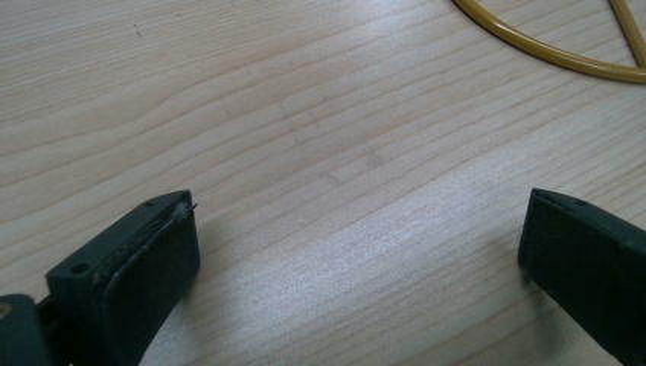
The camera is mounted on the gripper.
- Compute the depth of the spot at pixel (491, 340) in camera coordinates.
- 9.6 cm.
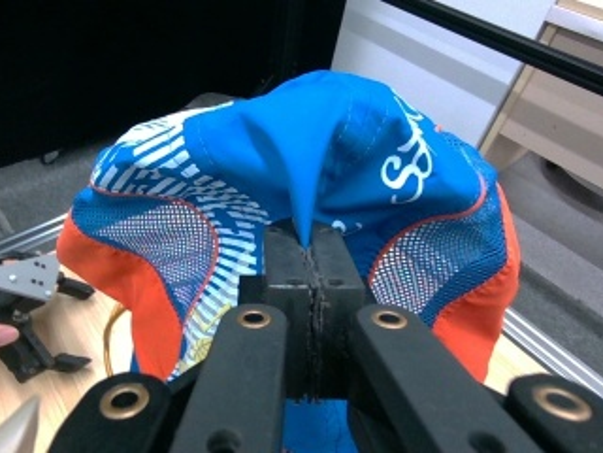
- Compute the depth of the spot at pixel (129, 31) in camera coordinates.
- 132.1 cm.
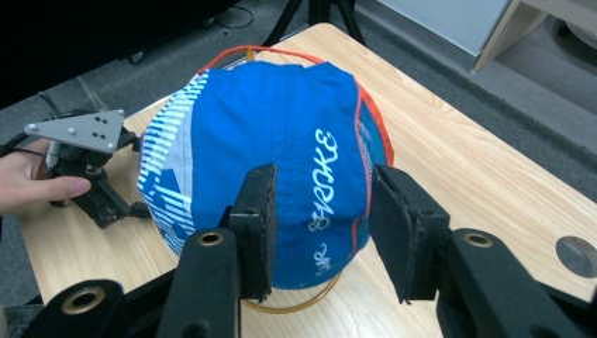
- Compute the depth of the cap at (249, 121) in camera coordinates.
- 14.7 cm.
